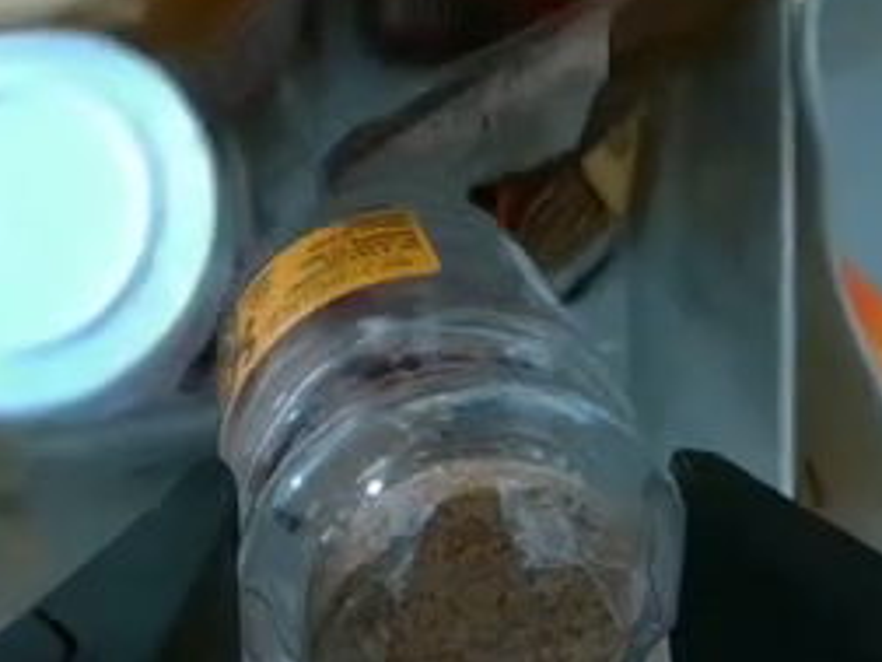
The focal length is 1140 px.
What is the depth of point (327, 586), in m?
0.09
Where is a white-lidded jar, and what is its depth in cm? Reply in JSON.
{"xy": [36, 232], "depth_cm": 13.4}
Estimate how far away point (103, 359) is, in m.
0.13
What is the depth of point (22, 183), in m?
0.14
